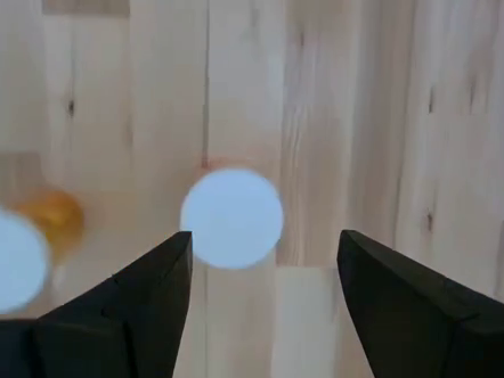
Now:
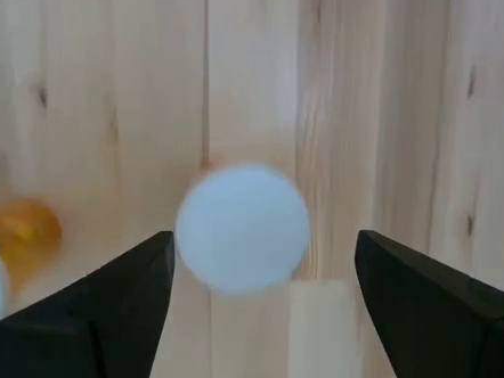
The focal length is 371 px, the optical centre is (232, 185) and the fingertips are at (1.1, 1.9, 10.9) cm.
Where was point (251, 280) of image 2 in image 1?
[238, 260]
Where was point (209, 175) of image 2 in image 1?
[207, 174]
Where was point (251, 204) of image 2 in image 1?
[239, 200]
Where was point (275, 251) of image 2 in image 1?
[257, 237]
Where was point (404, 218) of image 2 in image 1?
[373, 214]
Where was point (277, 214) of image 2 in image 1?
[259, 208]
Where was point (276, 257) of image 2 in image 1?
[256, 243]
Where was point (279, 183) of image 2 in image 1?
[261, 184]
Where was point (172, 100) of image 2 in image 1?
[178, 111]
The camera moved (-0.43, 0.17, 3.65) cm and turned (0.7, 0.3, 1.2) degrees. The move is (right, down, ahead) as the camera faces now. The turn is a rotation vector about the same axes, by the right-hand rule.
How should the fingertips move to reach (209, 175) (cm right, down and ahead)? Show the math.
In image 1: (207, 174)
Lens distortion: small
Corrected for the turn = (207, 174) rotated by (-0.7, -0.3, -1.2) degrees = (205, 179)
Disparity in x = 205 - 209 = -4 px, too small to triangulate
Depth by eye ~ 12.4 cm
Right of the camera = (x - centre x) * depth / focal length = (209 - 232) * 12.4 / 371 = -0.8 cm
Down from the camera = (y - centre y) * depth / focal length = (175 - 185) * 12.4 / 371 = -0.3 cm
From the fingertips = (right, down, depth) - fingertips = (-0.8, -0.3, 12.4) - (1.1, 1.9, 10.9) = (-1.9, -2.2, 1.5) cm
Between the fingers? no
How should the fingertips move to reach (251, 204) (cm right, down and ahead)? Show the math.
In image 1: (239, 200)
Lens distortion: small
Corrected for the turn = (239, 200) rotated by (-0.7, -0.3, -1.2) degrees = (237, 204)
Disparity in x = 237 - 251 = -14 px
Pixels from centre = 237 - 232 = 5 px
Depth = (focal length * move right - pixels from centre * move ahead) / disparity = (371 * (-0.43) - 5 * 3.65) / (-14) = (-159.53 - 18.25) / (-14) = -177.78 / (-14) = 12.7 cm
Right of the camera = (x - centre x) * depth / focal length = (251 - 232) * 12.7 / 371 = 0.7 cm
Down from the camera = (y - centre y) * depth / focal length = (204 - 185) * 12.7 / 371 = 0.7 cm
From the fingertips = (right, down, depth) - fingertips = (0.7, 0.7, 12.7) - (1.1, 1.9, 10.9) = (-0.4, -1.2, 1.8) cm
Between the fingers? no
